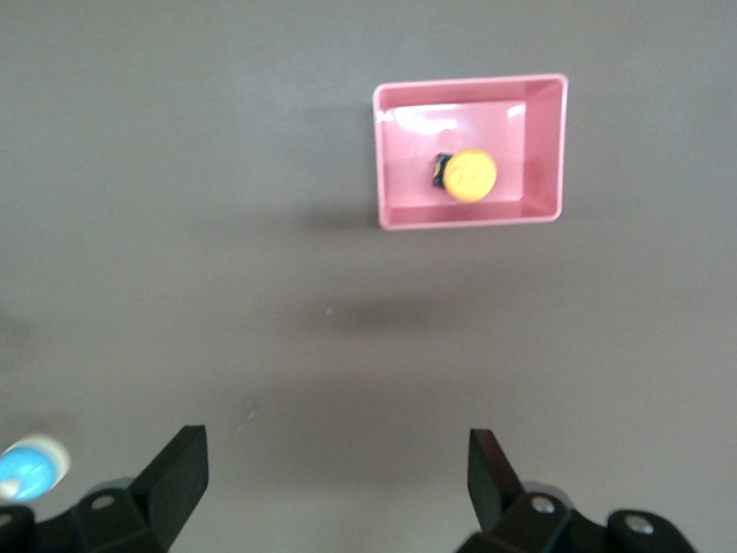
1. Does the yellow button have a width larger than 2cm? Return JSON.
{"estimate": true}
2. Please compare the pink bin and the yellow button and say which is nearer to the camera. Return JSON.
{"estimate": "yellow button"}
